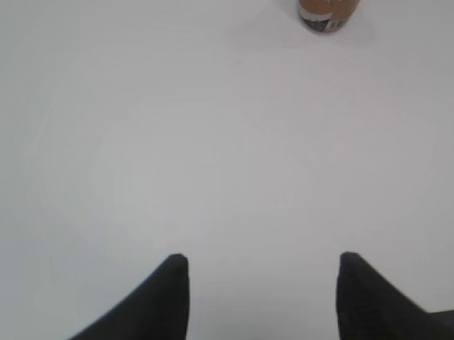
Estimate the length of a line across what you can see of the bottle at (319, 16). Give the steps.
Actual size ≈ 4.8 cm
Edges: (300, 16), (349, 16)
Apparent size = 349 - 300 = 49 px
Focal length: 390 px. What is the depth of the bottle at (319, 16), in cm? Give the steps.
Depth = focal length × actual size / apparent size = 390 × 4.8 / 49 = 38.2 cm
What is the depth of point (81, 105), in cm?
35.7
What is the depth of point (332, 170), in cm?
37.3
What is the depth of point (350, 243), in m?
0.358
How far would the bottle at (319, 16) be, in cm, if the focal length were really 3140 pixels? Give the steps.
Depth = focal length × actual size / apparent size = 3140 × 4.8 / 49 = 307.6 cm
